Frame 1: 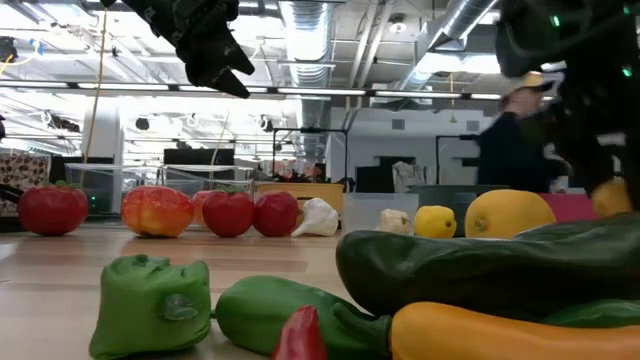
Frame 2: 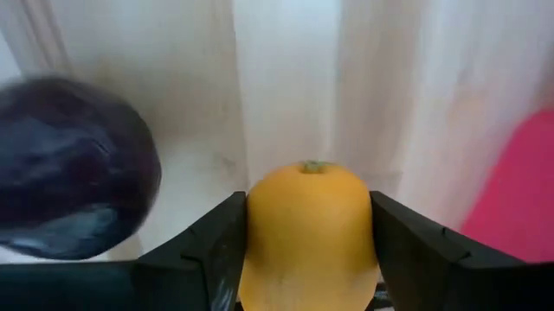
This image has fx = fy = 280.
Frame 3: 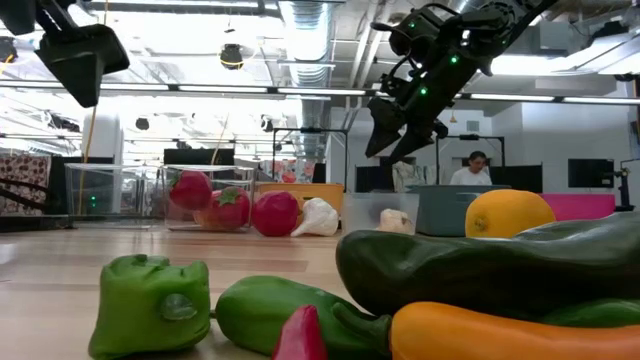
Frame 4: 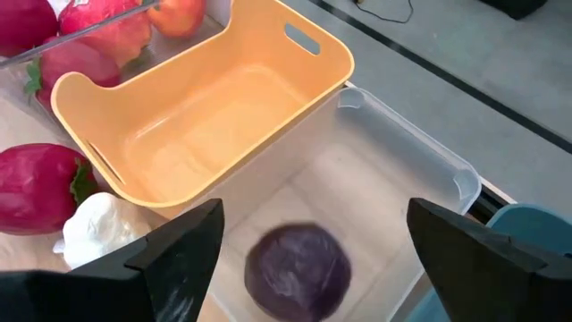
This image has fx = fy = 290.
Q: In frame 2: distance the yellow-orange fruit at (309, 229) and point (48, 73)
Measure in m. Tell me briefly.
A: Approximately 0.123 metres.
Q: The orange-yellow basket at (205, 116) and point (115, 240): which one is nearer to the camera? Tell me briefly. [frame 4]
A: Point (115, 240) sits closer.
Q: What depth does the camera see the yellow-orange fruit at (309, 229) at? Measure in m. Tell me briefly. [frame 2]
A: Roughly 0.084 metres from the viewpoint.
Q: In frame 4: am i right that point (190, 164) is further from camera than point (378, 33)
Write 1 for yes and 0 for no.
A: 0
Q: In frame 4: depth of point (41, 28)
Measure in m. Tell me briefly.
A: About 0.251 metres from the camera.
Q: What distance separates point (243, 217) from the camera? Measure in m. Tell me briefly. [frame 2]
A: It's roughly 0.093 metres from the lens.
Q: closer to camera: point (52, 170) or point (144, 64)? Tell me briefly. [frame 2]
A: Point (52, 170) is the nearer one.
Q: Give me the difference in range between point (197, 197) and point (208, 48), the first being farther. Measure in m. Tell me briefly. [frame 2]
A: Depth difference is 0.035 metres.
